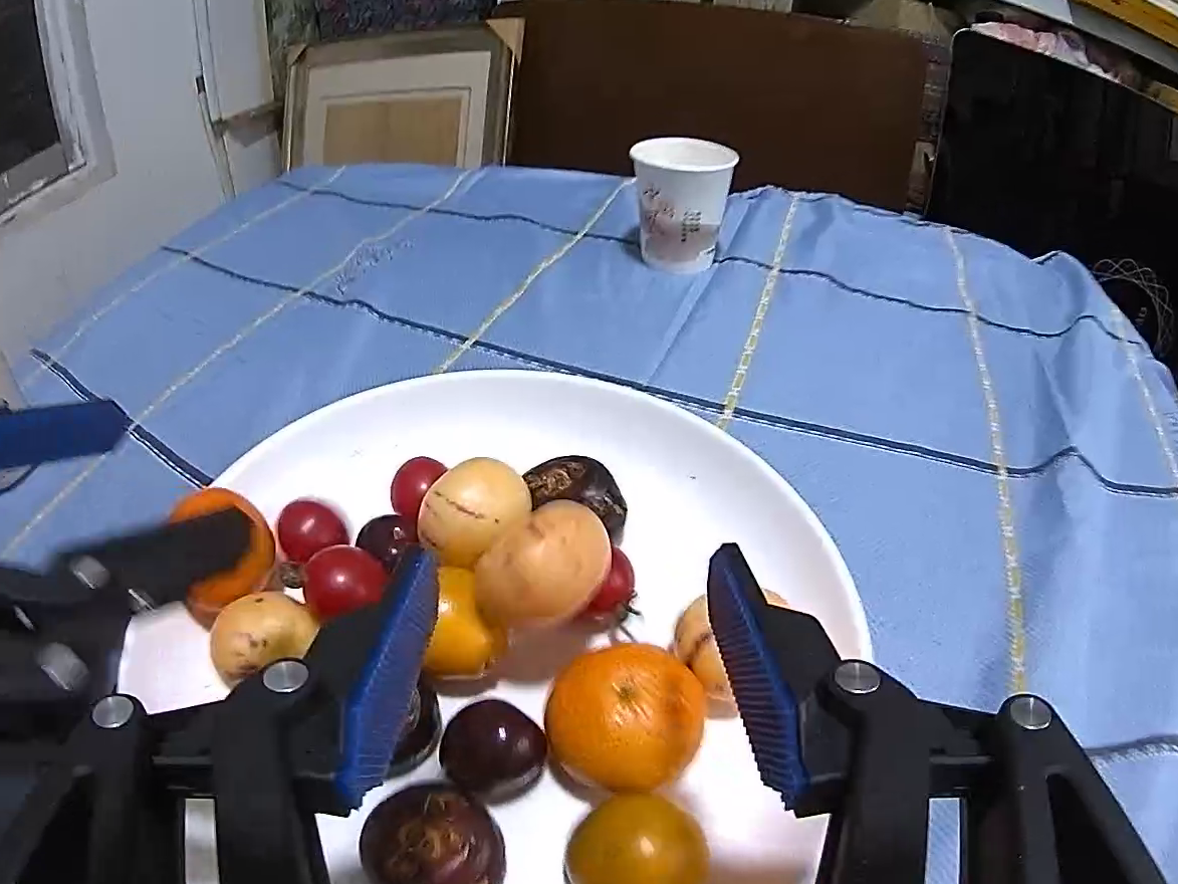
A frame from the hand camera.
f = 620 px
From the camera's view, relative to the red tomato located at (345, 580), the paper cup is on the right.
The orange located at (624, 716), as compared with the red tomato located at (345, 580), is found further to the right in the image.
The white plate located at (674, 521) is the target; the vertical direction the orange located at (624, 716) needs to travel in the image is up.
